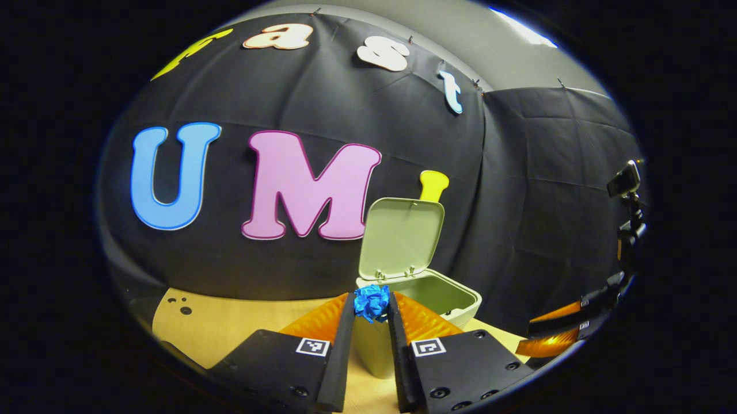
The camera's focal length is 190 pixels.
Which of the blue crumpled paper and the spot at pixel (426, 248) is at the front, depth-wise?
the blue crumpled paper

what's the real distance the green bin @ (437, 296) to the spot at pixel (459, 251)
573 mm

Estimate the camera's range to the spot at pixel (500, 298).
661 mm

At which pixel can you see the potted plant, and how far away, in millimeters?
not in this picture

